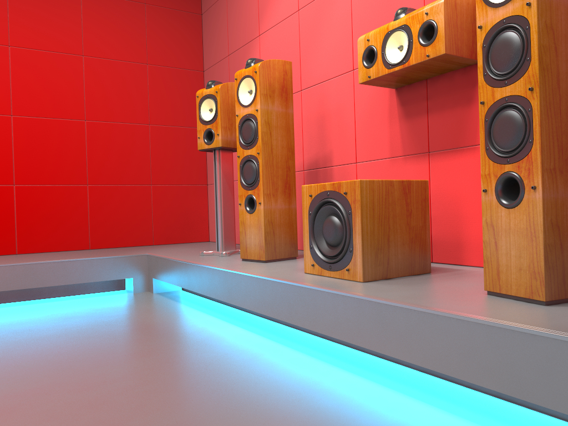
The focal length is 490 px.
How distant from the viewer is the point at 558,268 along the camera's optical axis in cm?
125

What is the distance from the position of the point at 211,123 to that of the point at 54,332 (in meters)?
1.42

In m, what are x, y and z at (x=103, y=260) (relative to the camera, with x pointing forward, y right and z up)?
(3.10, -1.14, -0.30)

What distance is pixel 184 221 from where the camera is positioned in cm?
423

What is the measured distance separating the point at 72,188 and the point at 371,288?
9.55 feet

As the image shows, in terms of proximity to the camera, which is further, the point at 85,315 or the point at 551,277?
the point at 85,315

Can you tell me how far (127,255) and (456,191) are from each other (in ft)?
6.84

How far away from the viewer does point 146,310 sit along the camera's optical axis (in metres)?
2.61

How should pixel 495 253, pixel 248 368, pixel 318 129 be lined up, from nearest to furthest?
1. pixel 495 253
2. pixel 248 368
3. pixel 318 129

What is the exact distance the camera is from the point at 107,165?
3.89 meters

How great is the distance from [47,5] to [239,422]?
3.62 meters

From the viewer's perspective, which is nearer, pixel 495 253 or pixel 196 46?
pixel 495 253

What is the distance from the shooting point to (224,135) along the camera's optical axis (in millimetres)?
2901

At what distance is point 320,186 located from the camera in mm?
1901

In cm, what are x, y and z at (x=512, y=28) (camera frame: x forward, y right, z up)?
(130, 61, 49)

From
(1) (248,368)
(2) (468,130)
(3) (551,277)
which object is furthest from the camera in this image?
(2) (468,130)

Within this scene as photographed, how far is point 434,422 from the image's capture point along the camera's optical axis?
1.16 meters

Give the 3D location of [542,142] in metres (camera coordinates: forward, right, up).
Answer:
(1.23, 0.65, 0.18)

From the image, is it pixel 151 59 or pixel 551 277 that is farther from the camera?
pixel 151 59

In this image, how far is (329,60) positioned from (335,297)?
170 cm

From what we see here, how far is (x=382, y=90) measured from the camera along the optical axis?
2463 millimetres

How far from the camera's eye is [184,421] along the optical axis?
3.97 ft

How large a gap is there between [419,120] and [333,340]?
1.08 m
